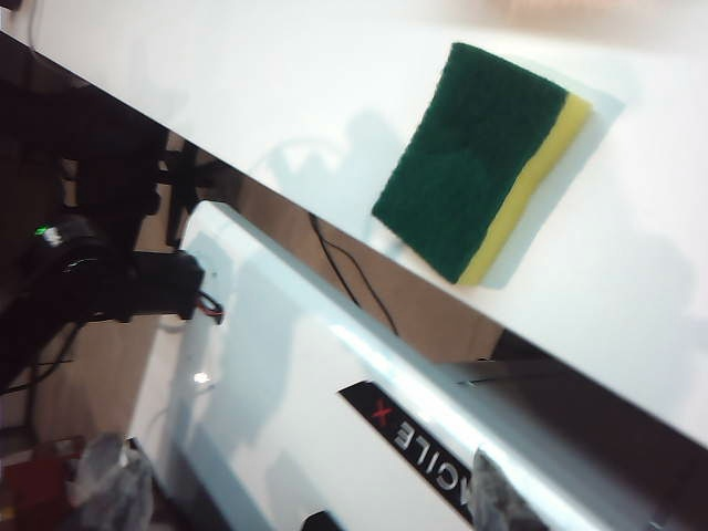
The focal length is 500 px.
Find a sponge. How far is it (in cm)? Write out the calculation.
Pixel: (498, 126)
Opposite edges: (422, 255), (525, 70)
Size in pixels = sqrt((525 - 422)^2 + (255 - 70)^2) = 212 px
True size: about 10.1 cm
Distance = focal length * true size / size in pixels = 500 * 10.1 / 212 = 23.8 cm
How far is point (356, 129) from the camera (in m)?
0.35
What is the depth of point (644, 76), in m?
0.22
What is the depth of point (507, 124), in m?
0.24
